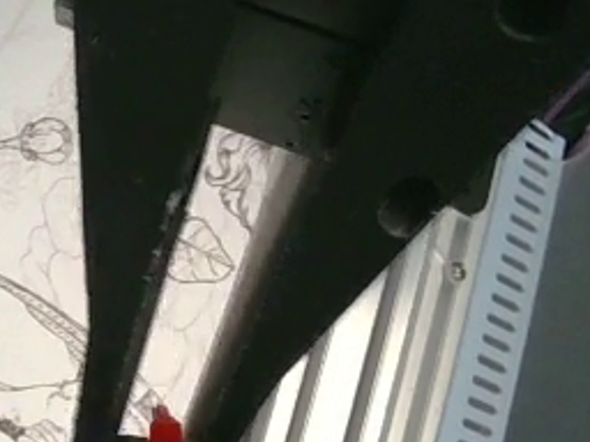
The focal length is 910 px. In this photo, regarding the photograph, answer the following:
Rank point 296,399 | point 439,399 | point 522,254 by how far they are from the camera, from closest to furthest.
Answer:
point 296,399
point 439,399
point 522,254

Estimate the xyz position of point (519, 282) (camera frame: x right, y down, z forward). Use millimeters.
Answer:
(112, 32, 473)

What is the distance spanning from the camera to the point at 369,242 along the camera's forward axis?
0.13 metres

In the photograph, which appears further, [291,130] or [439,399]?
[439,399]

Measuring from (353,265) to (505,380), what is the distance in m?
0.34

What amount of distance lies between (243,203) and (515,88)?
297mm

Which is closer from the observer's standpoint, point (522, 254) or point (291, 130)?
point (291, 130)

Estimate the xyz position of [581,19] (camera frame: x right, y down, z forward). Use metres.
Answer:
(0.029, -0.020, 0.101)

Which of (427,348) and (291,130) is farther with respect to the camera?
(427,348)

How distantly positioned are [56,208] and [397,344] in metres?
0.17

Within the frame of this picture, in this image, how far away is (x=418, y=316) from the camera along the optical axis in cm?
43.3

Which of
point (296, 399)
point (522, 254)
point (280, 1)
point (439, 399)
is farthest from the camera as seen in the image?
point (522, 254)

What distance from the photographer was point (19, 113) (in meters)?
0.36

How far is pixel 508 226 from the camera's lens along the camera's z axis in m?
0.48

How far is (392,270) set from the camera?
435mm

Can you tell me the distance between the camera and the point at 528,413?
1.503 ft

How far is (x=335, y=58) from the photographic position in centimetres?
12.1

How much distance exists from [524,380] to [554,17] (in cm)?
38.1

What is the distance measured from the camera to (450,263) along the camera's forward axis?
1.479ft

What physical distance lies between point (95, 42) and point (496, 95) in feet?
0.16

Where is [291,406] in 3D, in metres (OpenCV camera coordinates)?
(-0.002, 0.081, 0.392)

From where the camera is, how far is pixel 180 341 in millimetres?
372

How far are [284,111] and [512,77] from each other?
0.03 metres
